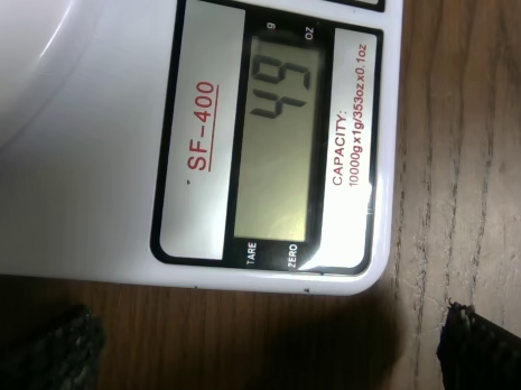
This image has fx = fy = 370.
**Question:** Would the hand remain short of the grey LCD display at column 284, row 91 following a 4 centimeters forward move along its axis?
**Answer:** no

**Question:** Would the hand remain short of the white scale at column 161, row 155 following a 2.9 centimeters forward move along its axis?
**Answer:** no

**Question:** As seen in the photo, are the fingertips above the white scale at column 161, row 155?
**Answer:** No.

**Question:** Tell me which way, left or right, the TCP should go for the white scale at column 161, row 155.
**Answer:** Left, I think.

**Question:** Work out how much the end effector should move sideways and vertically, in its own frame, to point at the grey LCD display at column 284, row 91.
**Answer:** Move the gripper 0.3 centimeters right and 5.6 centimeters up.

